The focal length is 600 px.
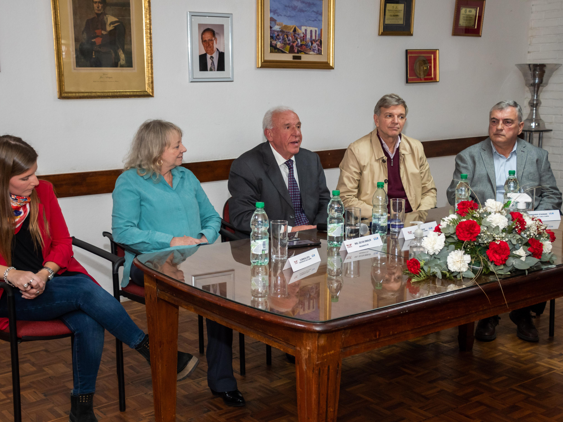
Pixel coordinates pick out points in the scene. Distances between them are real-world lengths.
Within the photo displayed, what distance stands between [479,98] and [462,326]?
10.6ft

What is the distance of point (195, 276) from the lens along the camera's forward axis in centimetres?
209

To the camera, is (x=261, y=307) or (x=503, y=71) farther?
(x=503, y=71)

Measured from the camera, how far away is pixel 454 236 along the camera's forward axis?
2.12 m

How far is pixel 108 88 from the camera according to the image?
3.74 metres

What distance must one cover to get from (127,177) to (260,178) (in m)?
0.78

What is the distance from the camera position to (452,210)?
117 inches

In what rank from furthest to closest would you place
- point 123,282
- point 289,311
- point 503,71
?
1. point 503,71
2. point 123,282
3. point 289,311

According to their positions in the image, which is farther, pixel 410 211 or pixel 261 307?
pixel 410 211

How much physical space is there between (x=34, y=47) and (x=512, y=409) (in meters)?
3.15

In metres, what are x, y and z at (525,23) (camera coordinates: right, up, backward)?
(2.43, 1.87, -5.97)

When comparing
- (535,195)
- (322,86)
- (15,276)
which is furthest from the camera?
(322,86)

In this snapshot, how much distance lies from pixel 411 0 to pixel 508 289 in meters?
3.60

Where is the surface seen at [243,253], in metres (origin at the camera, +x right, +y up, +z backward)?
(-0.16, -0.17, -2.43)

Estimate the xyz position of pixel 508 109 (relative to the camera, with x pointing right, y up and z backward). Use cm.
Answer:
(135, 60, -356)

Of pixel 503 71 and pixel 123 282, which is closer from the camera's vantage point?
pixel 123 282

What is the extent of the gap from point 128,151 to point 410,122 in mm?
2656

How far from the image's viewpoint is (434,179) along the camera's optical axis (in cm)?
558

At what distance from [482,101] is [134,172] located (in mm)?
4002

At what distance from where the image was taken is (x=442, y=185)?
5.69 m

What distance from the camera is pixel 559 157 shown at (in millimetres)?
5893

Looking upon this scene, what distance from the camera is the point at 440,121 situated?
5.52 meters

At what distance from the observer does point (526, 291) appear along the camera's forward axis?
7.02 ft
